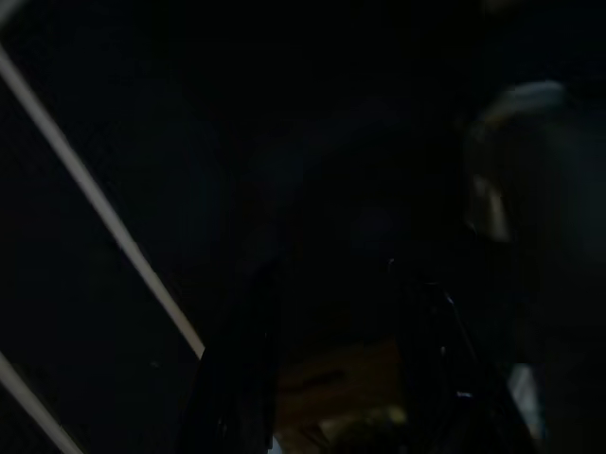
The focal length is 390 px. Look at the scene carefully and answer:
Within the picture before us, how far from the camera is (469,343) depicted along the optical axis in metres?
0.08

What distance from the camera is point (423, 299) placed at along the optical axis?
0.282 feet

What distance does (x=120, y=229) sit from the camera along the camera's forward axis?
25.88 inches
